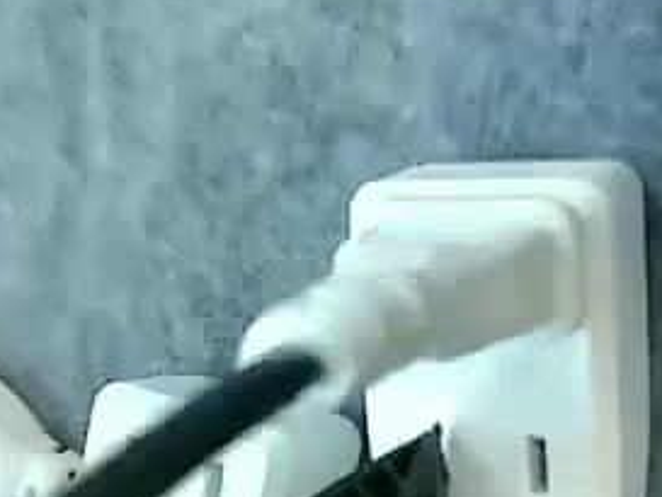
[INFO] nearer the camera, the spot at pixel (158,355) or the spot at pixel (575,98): the spot at pixel (575,98)
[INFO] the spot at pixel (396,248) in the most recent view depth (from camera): 99 mm
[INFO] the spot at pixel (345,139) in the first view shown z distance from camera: 138 mm
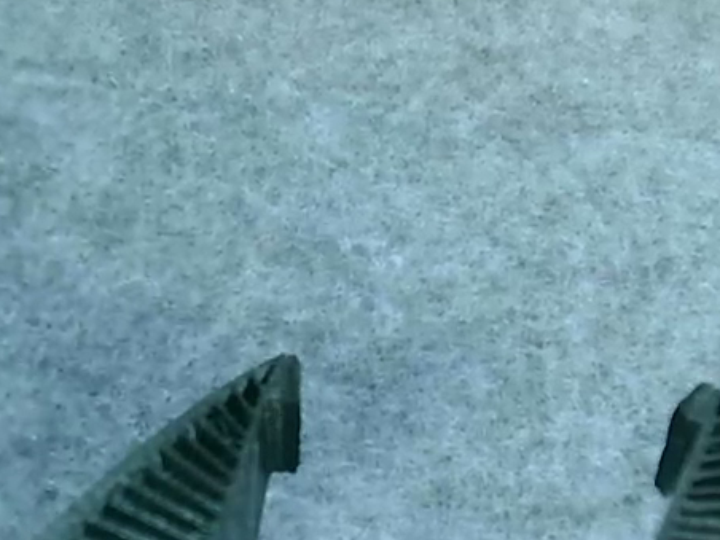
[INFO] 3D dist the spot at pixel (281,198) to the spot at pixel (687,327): 104 mm
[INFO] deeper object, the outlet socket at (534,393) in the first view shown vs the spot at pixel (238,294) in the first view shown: the spot at pixel (238,294) in the first view shown
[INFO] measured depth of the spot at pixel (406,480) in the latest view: 158 mm
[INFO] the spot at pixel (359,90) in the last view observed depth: 189 mm
